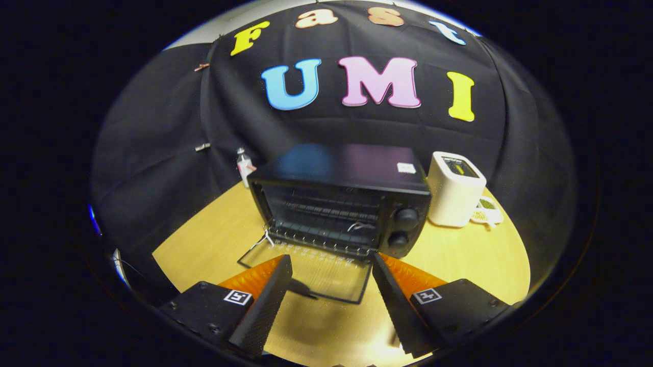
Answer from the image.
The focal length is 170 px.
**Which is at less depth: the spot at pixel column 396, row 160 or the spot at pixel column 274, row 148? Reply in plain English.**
Measured from the camera, the closer of the spot at pixel column 396, row 160 and the spot at pixel column 274, row 148 is the spot at pixel column 396, row 160.

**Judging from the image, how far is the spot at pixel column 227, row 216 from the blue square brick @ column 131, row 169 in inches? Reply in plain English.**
There isn't a blue square brick in this view.

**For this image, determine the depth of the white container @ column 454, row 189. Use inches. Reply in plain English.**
The white container @ column 454, row 189 lies at roughly 12.2 inches from the camera.

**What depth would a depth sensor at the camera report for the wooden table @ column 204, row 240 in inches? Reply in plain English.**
The camera is separated from the wooden table @ column 204, row 240 by 15.2 inches.

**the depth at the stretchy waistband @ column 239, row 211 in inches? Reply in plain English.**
I'd need a view that shows the stretchy waistband, and this one doesn't.

